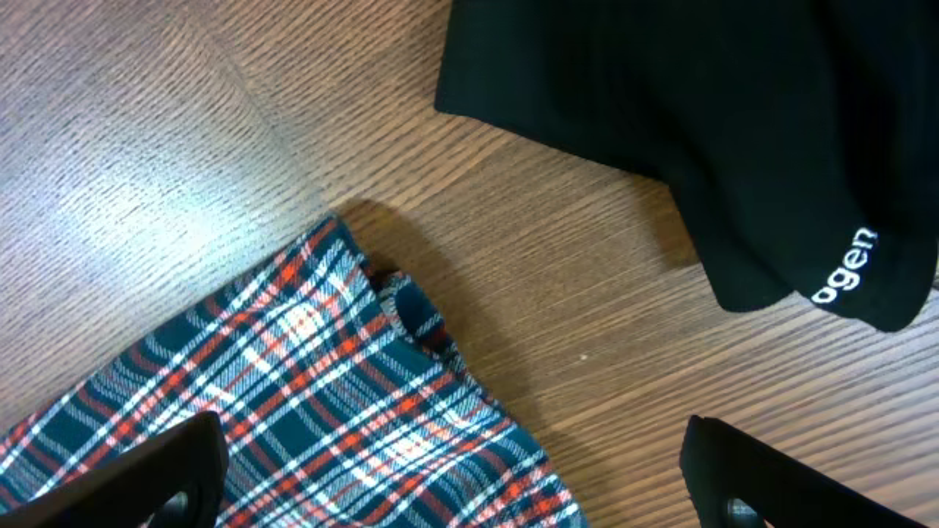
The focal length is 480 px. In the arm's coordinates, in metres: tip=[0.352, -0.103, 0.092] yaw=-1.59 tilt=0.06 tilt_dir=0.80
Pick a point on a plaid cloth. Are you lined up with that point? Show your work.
Plaid cloth: at (376, 442)
Going straight down, the gripper lands at: (478, 252)
Offset right in the picture ≈ -0.043 m
Offset up in the picture ≈ -0.083 m
Picture right, in the arm's axes = (cos(yaw), sin(yaw)) = (cos(-1.59), sin(-1.59)) = (-0.019, -1.000)
Picture up, in the arm's axes = (-sin(yaw), cos(yaw)) = (1.000, -0.019)
Move = offset right × picture right + offset up × picture up = -0.043 × (-0.019, -1.000) + (-0.083) × (1.000, -0.019) = (-0.082, 0.045) m
Goal = tip + move = (0.352, -0.103) + (-0.082, 0.045) = (0.270, -0.058) m
Length of the move = √((-0.082)² + 0.045²) = 0.094 m
Lined up (within 0.02 m)? 0.094 ≥ 0.02, so no
